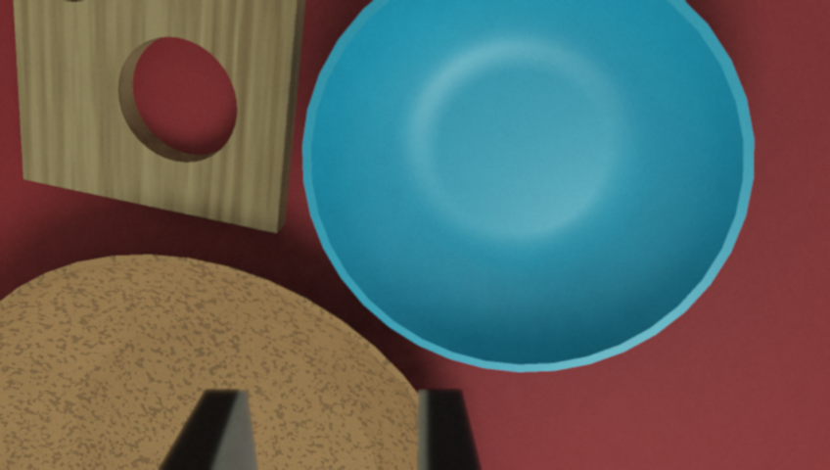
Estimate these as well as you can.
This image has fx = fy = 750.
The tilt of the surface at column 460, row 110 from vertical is 90°.
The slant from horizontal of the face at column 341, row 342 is 33°.
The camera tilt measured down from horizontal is 66°.
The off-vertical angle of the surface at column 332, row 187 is 33°.
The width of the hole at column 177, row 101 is 4.6 cm.
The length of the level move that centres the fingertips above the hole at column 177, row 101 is 10.6 cm.
